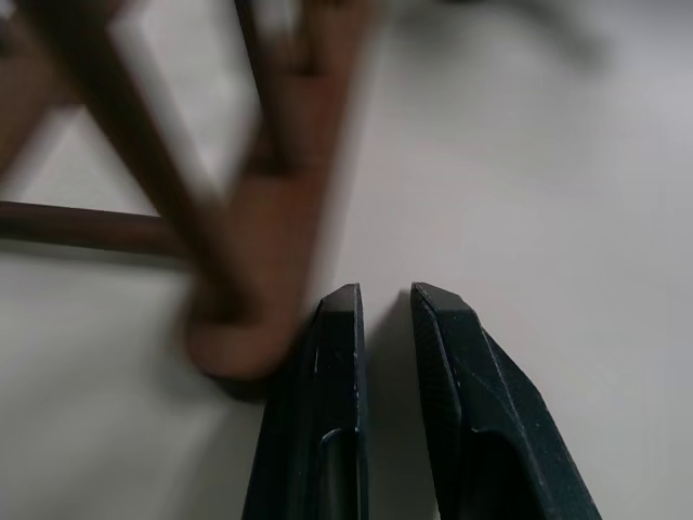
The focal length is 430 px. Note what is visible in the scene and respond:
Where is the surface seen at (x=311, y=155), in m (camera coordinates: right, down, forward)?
(-0.009, -0.028, 0.110)

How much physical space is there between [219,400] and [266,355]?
0.019 metres

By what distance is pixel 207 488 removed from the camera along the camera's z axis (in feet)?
0.278

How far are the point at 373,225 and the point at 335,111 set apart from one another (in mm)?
35

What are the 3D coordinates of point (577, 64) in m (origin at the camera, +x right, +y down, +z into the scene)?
(0.087, -0.075, 0.159)

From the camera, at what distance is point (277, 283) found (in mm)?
92

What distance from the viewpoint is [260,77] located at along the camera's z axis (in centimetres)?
7.9

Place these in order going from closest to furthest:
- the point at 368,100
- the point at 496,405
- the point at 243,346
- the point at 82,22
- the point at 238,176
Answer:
the point at 82,22, the point at 496,405, the point at 243,346, the point at 238,176, the point at 368,100

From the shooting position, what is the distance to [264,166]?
0.106m

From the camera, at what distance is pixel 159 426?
0.090m

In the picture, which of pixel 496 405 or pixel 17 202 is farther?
pixel 17 202

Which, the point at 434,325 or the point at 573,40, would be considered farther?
the point at 573,40

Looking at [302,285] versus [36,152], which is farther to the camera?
[36,152]

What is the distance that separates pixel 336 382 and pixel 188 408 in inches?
1.72

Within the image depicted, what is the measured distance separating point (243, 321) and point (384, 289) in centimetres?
3.7

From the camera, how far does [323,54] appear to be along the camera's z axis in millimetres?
128

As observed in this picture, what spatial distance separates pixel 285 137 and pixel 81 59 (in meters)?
0.054

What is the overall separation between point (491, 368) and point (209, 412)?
0.059 m

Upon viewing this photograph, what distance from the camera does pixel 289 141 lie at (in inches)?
3.84

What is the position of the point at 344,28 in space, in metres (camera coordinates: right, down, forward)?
(-0.001, -0.077, 0.140)

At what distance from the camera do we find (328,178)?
0.112 meters

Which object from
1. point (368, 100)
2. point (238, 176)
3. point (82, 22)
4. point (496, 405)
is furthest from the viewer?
point (368, 100)

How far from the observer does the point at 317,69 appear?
0.125 m
